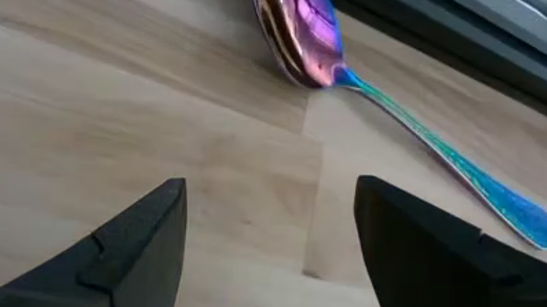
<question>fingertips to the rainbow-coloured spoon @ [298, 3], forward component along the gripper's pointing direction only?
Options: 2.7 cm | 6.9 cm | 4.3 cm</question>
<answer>4.3 cm</answer>
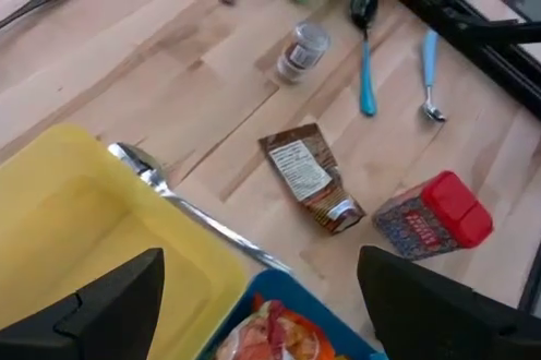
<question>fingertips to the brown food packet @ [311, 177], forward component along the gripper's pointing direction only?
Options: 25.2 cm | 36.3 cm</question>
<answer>25.2 cm</answer>
